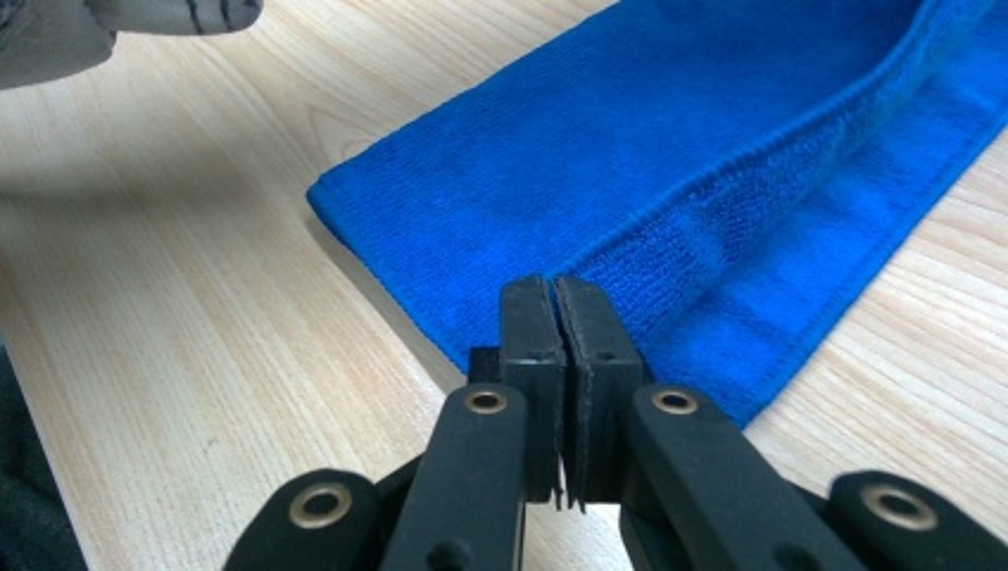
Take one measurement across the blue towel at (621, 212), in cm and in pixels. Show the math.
Physical span: about 20.3 cm
Edge pixels: (317, 212), (925, 212)
Span in the image = 925 - 317 = 608 px
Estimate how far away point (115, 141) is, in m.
0.213
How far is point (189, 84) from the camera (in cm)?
23.2
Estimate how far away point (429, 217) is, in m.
0.178
